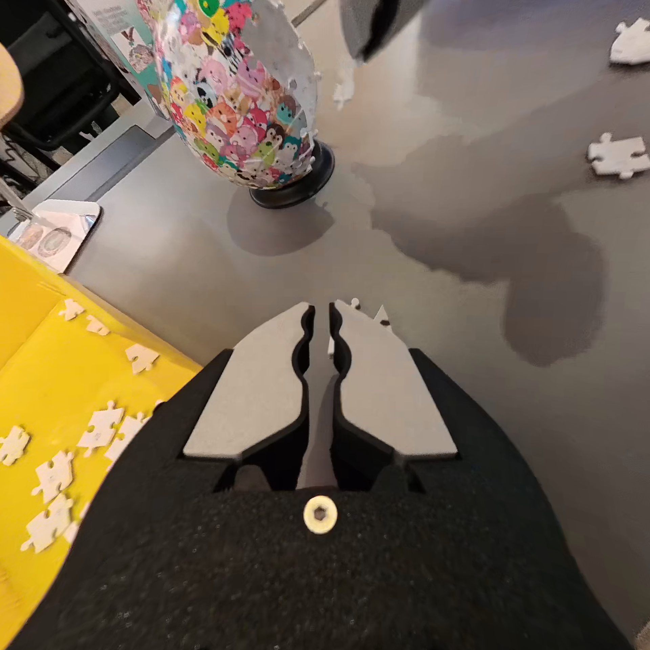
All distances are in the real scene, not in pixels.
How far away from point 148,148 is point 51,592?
1.638 feet

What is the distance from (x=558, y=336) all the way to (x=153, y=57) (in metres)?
0.54

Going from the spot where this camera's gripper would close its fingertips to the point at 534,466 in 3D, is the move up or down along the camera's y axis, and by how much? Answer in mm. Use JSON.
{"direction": "down", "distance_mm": 78}

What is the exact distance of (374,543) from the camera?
45 millimetres

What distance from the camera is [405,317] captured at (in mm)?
181

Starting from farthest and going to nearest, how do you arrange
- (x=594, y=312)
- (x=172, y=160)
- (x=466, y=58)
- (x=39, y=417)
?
(x=172, y=160) > (x=466, y=58) > (x=39, y=417) > (x=594, y=312)

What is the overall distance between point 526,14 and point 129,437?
51.2 centimetres

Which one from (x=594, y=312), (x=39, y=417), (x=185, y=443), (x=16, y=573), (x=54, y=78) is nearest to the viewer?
(x=185, y=443)

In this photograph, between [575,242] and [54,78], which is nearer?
[575,242]

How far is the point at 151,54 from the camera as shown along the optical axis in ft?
1.17

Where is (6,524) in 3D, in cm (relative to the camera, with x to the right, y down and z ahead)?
(-23.5, 14.8, 20.2)

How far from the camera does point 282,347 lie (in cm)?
9.5

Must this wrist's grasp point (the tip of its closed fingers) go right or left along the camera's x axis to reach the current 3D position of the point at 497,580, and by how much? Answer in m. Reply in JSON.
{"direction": "right", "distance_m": 0.028}

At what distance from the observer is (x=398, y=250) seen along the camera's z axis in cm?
20.2

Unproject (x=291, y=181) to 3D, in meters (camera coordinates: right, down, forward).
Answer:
(-0.029, -0.122, 0.233)

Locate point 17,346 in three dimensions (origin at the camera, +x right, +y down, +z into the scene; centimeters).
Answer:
(-31.7, 2.3, 28.1)

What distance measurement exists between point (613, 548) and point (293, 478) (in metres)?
0.15

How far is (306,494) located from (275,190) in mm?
259

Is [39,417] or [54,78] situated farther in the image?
[54,78]

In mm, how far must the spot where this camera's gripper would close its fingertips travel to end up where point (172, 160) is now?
353

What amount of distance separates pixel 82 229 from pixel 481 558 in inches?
18.47

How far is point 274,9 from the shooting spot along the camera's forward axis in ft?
0.52

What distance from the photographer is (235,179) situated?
0.21 meters

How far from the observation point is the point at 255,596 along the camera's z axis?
0.132 feet

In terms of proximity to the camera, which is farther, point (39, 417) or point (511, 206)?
point (39, 417)

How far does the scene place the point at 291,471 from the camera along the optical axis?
16.1 cm

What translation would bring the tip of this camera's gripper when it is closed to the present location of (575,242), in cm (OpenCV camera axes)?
(15.4, -4.1, 2.4)
